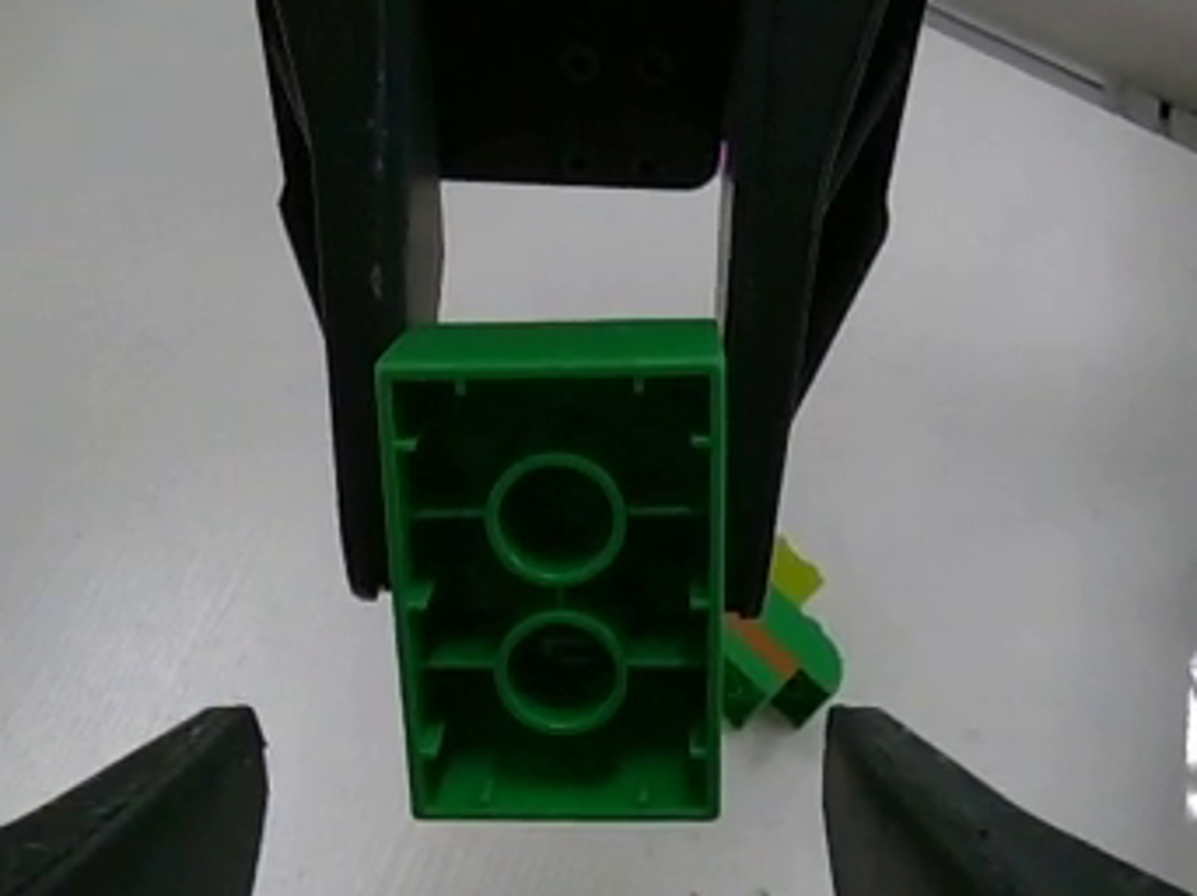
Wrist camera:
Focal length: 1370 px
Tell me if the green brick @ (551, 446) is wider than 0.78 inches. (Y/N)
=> Y
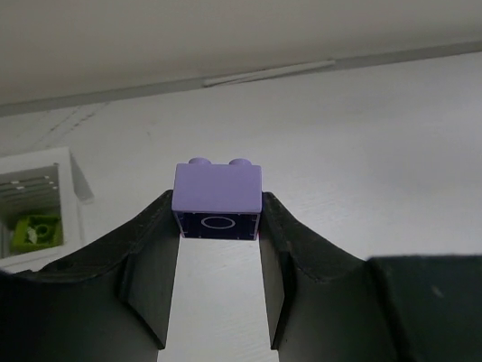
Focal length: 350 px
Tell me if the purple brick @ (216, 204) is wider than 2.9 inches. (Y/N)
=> N
